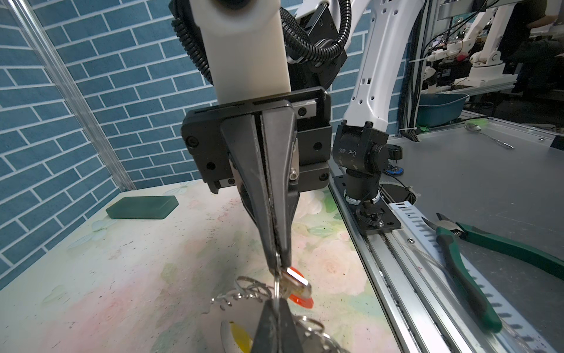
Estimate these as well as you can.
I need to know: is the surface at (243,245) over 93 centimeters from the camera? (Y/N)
N.
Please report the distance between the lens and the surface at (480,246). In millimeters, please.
288 millimeters.
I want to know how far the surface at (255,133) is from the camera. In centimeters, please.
10.4 centimeters.
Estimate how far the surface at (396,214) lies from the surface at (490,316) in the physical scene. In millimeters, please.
188 millimeters.
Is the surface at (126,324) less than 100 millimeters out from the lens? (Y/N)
N.
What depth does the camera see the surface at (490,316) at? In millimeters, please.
202 millimeters.
